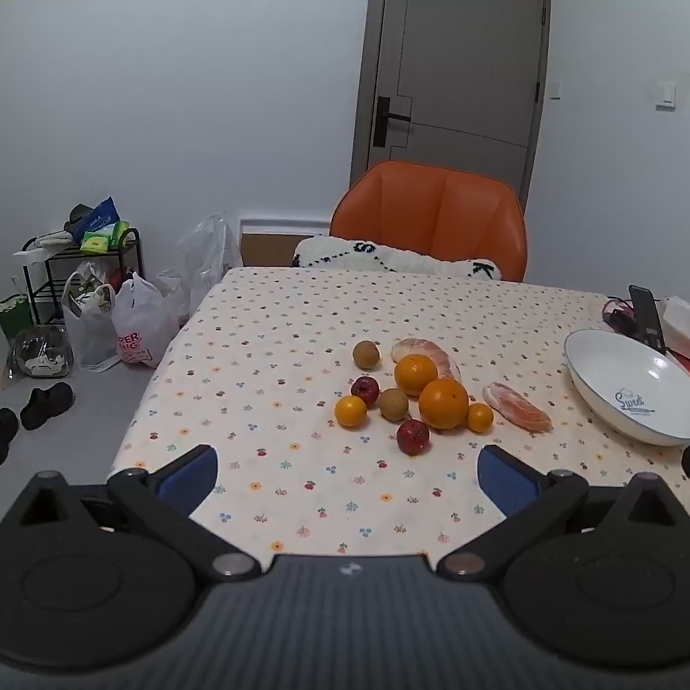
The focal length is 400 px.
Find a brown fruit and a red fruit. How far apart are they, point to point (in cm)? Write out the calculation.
Brown fruit: pixel (393, 401), depth ≈ 31.7 cm
Red fruit: pixel (413, 434), depth ≈ 28.9 cm
Offset in the image plane ≈ 2.5 cm
Depth offset = 31.7 − 28.9 = 2.8 cm
Distance = √(offset in the image plane² + depth offset²) = √(2.5² + 2.8²) = 3.8 cm
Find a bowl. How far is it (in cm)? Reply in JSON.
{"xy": [629, 384], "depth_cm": 39.2}
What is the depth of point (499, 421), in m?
0.334
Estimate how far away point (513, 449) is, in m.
0.303
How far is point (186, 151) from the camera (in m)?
1.497
